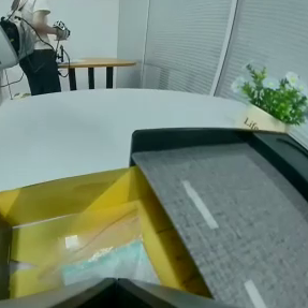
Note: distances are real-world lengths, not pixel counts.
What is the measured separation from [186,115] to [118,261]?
0.392m

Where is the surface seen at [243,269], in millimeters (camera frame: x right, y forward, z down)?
(49, 67, 55)

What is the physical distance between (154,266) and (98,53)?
308.3 centimetres

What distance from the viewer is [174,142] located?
142 millimetres

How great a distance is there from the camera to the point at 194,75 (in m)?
1.159

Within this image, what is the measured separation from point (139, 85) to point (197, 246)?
84.65 inches

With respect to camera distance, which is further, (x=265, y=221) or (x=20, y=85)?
(x=20, y=85)

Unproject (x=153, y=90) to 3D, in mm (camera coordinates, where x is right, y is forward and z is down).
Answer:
(1, 605, -230)

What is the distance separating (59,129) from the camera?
27.3 centimetres

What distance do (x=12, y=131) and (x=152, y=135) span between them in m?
0.299

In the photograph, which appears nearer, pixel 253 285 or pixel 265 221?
pixel 253 285

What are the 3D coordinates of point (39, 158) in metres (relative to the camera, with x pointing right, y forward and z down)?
(-0.161, 0.197, -0.002)

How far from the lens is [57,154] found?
0.693 feet

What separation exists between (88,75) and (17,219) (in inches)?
84.61

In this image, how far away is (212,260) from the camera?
6.8cm

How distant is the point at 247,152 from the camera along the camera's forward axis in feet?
0.568

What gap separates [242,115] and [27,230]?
46.5 centimetres

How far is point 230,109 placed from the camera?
24.72 inches

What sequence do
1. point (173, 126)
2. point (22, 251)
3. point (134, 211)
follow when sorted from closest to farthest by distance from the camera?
1. point (22, 251)
2. point (134, 211)
3. point (173, 126)

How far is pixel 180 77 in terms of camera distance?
1.301 meters

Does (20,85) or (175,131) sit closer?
(175,131)

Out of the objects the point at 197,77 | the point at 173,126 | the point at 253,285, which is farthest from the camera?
the point at 197,77

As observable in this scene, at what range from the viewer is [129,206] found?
149mm
